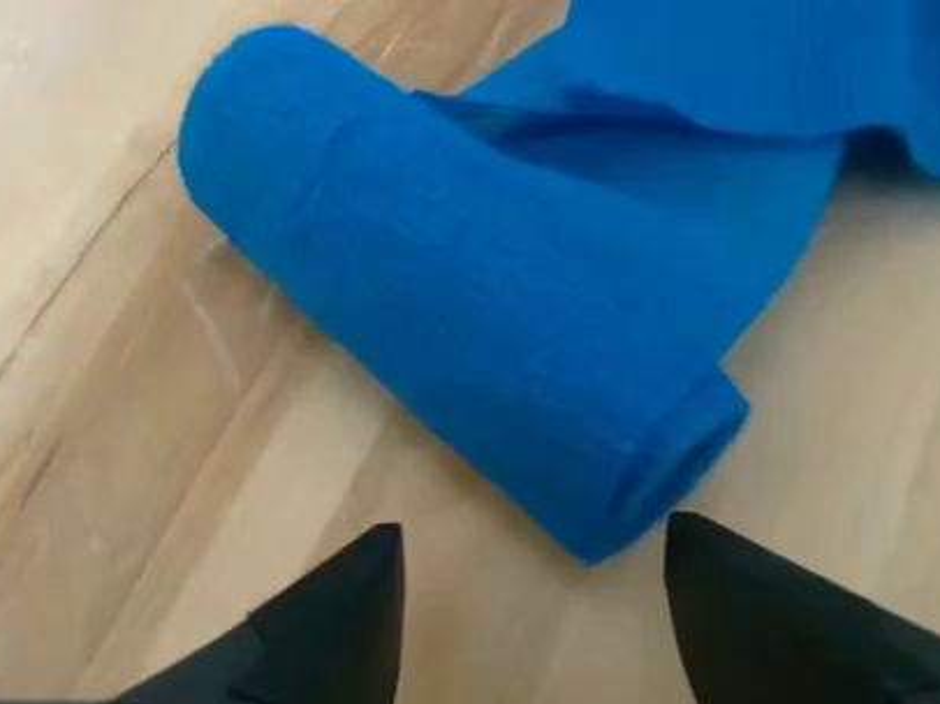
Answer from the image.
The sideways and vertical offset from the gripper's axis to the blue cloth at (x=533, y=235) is 0.1 cm to the right and 4.4 cm up.
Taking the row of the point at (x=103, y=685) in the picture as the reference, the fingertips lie above it.
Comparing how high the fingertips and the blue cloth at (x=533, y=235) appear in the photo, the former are lower.
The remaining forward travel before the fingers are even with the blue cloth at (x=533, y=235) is 1.9 cm.
